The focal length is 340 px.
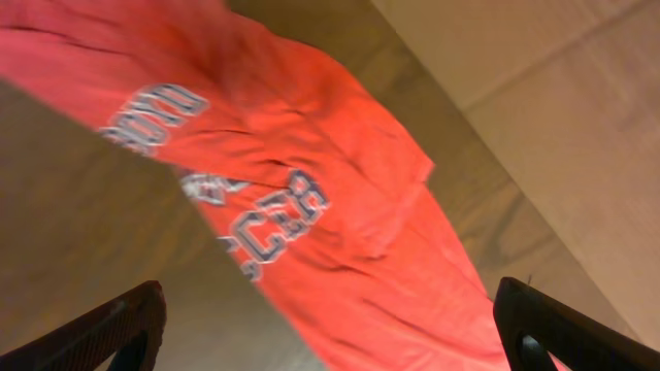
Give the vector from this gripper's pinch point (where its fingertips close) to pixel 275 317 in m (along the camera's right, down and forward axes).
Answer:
(-0.047, 0.088, 0.212)

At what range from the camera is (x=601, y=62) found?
37.2 cm

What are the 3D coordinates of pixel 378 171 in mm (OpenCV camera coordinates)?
(54, -13, 351)

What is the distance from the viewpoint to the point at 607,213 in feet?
1.284

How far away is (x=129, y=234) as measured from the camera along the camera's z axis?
29.0 centimetres

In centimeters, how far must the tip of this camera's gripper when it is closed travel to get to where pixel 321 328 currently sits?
24.1

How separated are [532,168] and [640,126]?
12.4 cm

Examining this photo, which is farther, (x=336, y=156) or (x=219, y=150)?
(x=336, y=156)

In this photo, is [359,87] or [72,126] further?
[359,87]

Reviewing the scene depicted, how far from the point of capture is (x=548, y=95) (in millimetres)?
382

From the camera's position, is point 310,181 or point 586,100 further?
point 586,100

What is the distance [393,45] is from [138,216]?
0.317 meters

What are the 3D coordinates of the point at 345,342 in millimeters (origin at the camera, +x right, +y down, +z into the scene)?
(18, 151, 317)

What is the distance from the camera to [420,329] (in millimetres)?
335

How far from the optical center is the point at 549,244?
1.280 ft

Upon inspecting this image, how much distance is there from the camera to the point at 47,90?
286 mm

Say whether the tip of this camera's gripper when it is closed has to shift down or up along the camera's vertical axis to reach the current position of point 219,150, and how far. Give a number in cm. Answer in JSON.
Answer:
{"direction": "up", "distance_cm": 6.6}

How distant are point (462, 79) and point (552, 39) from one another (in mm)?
106

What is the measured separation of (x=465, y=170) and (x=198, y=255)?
29.5 centimetres

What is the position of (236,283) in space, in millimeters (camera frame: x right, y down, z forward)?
(-82, 91, 304)

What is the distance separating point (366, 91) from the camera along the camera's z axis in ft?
1.192

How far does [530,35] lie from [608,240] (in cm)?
25.8

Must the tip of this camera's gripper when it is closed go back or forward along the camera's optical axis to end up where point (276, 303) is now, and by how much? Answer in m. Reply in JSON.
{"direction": "forward", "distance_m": 0.214}

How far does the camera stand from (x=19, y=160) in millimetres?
279

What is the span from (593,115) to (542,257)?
172 millimetres
